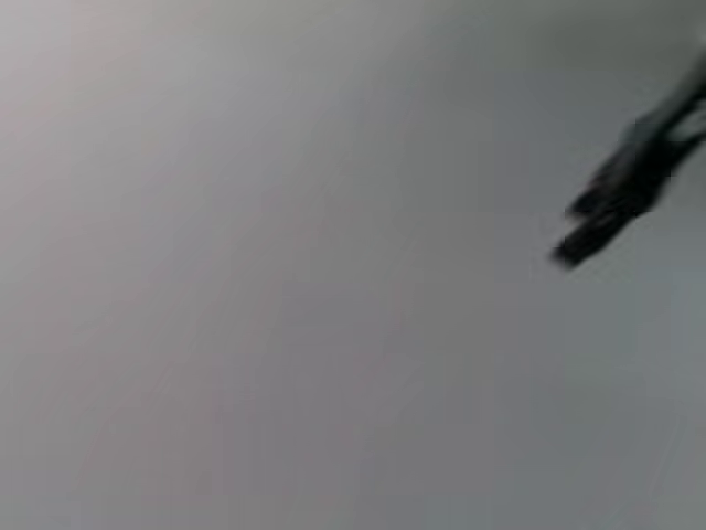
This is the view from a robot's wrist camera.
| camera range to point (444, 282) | 20 in. |
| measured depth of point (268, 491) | 18 in. |
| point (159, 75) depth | 21 in. |
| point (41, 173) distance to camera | 20 in. |
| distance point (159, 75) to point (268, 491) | 13 in. |
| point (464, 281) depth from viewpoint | 20 in. |
